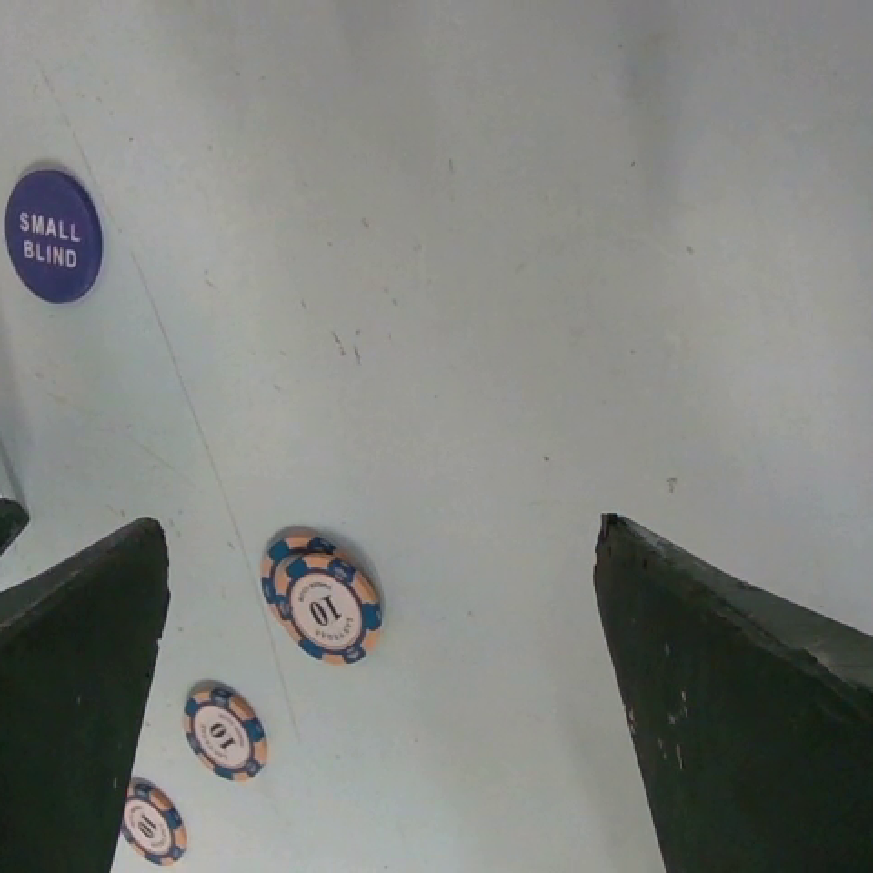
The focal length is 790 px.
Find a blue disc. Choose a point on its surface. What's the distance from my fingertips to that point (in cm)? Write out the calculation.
Where the fingertips would meet: at (380, 530), depth ≈ 14.9 cm
Blue disc: at (51, 213), depth ≈ 28.4 cm
Ahead = object depth - fingertip depth = 28.4 - 14.9 = 13.5 cm
Right of the fingertips ≈ -12.0 cm
Down from the fingertips ≈ -9.9 cm
Straight-line distance = sqrt(ahead^2 + right^2 + down^2) = sqrt(13.5^2 + (-12.0)^2 + (-9.9)^2) = 20.6 cm
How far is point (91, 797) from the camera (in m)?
0.109
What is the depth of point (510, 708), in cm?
24.8
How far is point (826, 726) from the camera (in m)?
0.071
